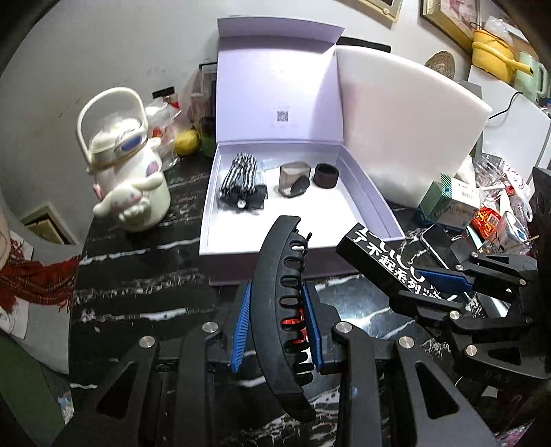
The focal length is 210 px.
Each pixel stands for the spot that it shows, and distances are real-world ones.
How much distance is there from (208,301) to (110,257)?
0.170 metres

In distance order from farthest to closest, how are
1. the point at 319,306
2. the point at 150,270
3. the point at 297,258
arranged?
the point at 150,270
the point at 297,258
the point at 319,306

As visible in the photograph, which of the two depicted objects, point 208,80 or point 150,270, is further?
point 208,80

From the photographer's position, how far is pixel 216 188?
285mm

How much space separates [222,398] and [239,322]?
134 millimetres

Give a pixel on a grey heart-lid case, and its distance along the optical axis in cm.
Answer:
(291, 179), 29.4 cm

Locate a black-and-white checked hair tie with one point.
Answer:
[241, 177]

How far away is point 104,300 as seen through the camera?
0.192 metres

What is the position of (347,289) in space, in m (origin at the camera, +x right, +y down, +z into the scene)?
(0.084, 0.065, 0.228)

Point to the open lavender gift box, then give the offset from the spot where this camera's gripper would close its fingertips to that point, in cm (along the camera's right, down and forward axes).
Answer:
[375, 210], offset (13.9, -6.6, 13.5)

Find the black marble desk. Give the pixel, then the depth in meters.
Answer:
[138,289], 0.210 meters

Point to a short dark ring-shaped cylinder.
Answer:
(325, 175)

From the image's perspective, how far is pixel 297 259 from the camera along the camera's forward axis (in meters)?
0.124

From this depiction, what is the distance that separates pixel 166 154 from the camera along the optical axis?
0.353m

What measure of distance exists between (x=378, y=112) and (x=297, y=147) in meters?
0.154

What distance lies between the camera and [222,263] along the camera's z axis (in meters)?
0.196

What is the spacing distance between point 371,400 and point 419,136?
1.128 feet

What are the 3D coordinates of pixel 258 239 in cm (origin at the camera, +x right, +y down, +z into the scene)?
(-2.1, 0.9, 26.6)

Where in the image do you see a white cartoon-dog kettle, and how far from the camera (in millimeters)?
(127, 165), 186 millimeters

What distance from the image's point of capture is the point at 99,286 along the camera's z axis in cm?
20.2

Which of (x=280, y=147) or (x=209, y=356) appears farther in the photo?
(x=280, y=147)

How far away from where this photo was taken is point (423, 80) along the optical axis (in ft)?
0.589

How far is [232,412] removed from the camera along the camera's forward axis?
13.8 centimetres
